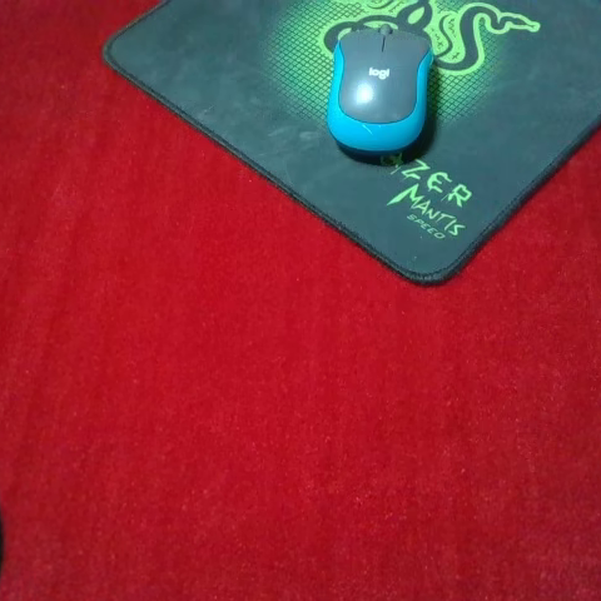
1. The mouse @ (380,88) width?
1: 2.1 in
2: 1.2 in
1
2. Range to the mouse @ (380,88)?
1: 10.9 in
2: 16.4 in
2
